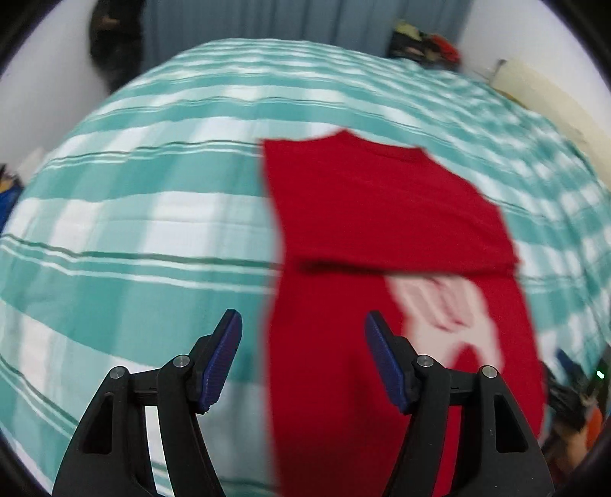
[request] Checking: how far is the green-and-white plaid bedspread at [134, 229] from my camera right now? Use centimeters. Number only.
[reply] 19.5
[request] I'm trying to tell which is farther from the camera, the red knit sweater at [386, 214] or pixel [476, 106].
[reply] pixel [476, 106]
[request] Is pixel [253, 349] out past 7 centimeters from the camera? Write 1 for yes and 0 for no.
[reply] 1
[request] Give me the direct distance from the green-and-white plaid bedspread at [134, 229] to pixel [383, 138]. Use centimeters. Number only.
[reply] 38.2
